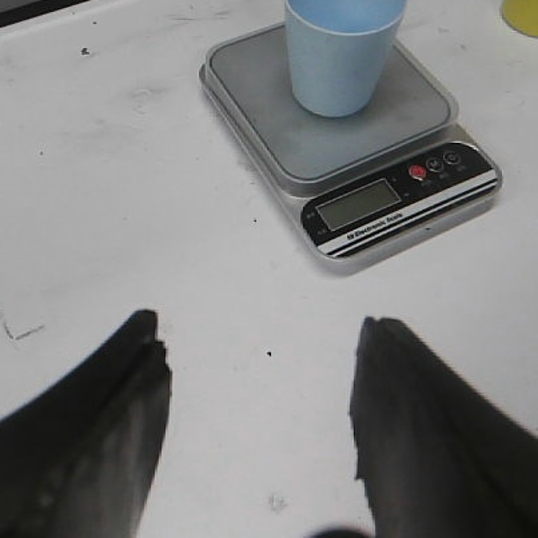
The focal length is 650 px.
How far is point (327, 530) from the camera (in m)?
0.332
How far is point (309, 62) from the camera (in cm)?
40.5
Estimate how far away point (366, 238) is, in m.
0.413
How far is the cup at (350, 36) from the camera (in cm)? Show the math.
True span ≈ 6.6 cm
Endpoints: (286, 36), (394, 36)
Apparent span = 394 − 286 = 108 px
Distance from the camera = focal length × true span ÷ apparent span = 650 × 6.6 ÷ 108 = 39.7 cm
